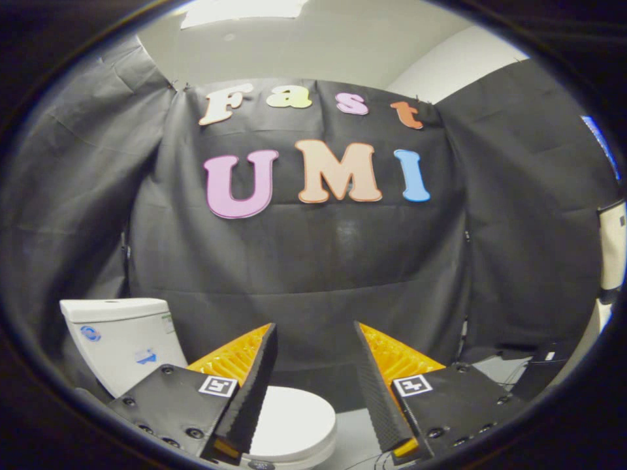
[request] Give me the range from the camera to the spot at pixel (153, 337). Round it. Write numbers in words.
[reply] thirty-seven centimetres
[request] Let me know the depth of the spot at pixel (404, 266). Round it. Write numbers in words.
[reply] seventy-six centimetres
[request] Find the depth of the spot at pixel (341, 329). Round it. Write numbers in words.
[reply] sixty-eight centimetres
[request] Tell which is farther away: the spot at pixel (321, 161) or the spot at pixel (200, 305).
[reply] the spot at pixel (321, 161)
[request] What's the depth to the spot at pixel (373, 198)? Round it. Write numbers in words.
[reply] seventy-seven centimetres
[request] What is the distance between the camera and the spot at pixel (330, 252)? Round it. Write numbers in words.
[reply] seventy-three centimetres
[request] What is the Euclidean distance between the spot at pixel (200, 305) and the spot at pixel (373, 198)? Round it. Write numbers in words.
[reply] seventy-seven centimetres
